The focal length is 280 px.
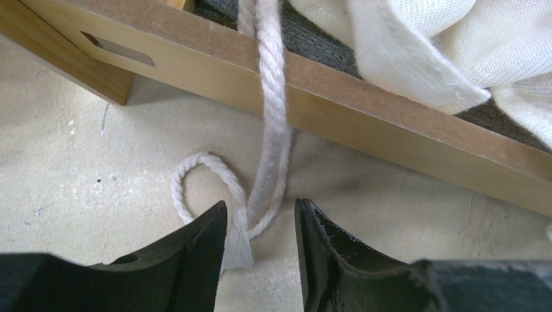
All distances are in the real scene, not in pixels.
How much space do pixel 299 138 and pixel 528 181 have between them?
4.47 inches

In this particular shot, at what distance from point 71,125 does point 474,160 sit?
193 mm

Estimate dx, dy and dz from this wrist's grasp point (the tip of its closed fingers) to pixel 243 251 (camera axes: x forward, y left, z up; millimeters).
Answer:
(22, 14, -32)

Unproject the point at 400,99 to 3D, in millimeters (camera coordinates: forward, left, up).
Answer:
(82, -35, 17)

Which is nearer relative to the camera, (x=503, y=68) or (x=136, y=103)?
(x=503, y=68)

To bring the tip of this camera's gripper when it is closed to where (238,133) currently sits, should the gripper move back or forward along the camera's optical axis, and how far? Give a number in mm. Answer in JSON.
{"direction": "forward", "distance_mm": 24}

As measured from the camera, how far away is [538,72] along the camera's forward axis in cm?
7.7

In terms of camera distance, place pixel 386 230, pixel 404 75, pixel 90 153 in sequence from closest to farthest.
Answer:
pixel 404 75, pixel 90 153, pixel 386 230

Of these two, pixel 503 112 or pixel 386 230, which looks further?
pixel 386 230

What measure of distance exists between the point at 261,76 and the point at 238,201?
0.357 ft

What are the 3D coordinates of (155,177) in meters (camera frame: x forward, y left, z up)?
(0.163, 0.073, -0.011)

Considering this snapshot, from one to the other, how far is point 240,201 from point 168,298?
108 millimetres

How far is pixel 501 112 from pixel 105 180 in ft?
0.62

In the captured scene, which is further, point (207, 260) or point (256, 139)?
point (256, 139)

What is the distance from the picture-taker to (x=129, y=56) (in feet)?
0.31

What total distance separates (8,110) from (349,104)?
18.2cm

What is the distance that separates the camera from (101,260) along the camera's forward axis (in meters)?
0.16

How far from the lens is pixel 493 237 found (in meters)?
0.20

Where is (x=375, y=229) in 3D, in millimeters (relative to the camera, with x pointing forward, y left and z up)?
(186, -63, -47)

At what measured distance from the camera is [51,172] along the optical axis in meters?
0.15

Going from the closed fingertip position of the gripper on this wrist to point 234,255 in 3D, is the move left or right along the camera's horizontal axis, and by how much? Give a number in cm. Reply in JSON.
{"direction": "left", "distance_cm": 2.0}

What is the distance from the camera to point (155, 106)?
16.4cm

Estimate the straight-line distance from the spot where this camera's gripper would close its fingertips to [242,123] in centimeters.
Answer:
5.4

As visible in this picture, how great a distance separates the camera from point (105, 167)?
6.21 inches

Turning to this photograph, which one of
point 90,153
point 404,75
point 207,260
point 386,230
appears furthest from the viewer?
point 386,230

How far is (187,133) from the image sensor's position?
16.7 centimetres

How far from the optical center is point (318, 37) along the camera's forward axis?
0.351ft
